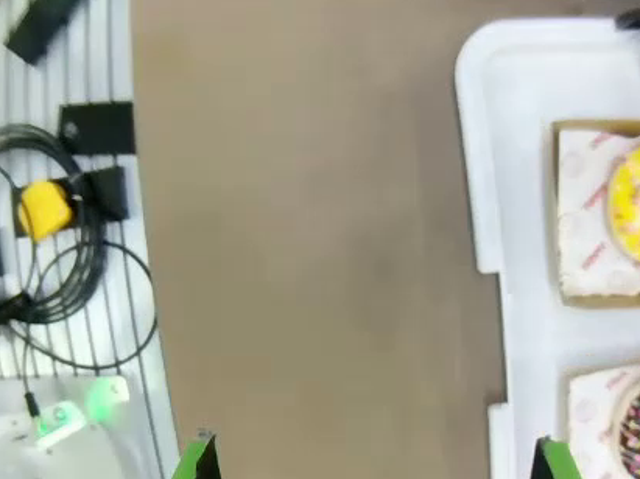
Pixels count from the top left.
the point at (x=365, y=375) depth = 42.0 centimeters
proximity winner the point at (x=16, y=196) vs the point at (x=435, y=304) = the point at (x=435, y=304)
the point at (x=402, y=414) depth value = 41.7 centimeters
depth at the point at (x=355, y=274) = 41.8 centimeters
camera range to the point at (x=531, y=83) = 38.7 centimeters
